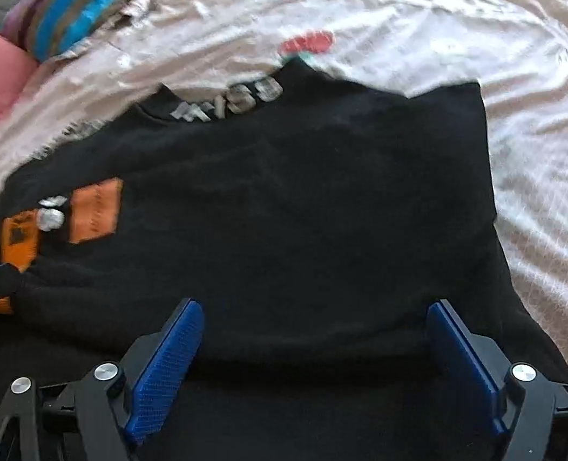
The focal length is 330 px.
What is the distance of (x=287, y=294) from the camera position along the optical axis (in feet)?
0.483

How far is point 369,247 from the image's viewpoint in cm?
15.0

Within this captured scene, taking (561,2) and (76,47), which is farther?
(76,47)

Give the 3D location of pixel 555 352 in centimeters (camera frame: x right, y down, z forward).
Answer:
(10.2, 4.9, 8.8)

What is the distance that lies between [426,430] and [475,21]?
39.7cm

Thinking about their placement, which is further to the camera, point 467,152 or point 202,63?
point 202,63

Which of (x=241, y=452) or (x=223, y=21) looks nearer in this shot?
(x=241, y=452)

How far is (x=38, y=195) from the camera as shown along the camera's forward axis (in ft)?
0.777

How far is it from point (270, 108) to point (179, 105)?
8.7 centimetres

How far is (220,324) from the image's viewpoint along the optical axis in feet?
0.466

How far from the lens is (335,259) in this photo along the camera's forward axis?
152 mm

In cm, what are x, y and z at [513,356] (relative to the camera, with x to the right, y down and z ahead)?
(8.6, 5.0, 9.8)

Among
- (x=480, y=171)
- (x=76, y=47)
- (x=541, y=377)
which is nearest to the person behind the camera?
(x=541, y=377)

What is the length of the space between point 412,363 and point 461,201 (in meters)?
0.078

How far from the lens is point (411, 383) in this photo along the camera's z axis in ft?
0.357

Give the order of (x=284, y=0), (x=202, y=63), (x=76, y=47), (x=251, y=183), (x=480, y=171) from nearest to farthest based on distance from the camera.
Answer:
(x=480, y=171) → (x=251, y=183) → (x=202, y=63) → (x=284, y=0) → (x=76, y=47)

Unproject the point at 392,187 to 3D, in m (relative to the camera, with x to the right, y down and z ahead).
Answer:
(0.055, -0.022, 0.160)

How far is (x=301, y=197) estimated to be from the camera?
0.578ft

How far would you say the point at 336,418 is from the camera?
108 millimetres

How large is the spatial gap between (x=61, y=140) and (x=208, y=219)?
26.5cm

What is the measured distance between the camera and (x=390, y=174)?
0.164 metres

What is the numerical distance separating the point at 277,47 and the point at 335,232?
247 millimetres

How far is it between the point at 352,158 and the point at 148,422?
158mm
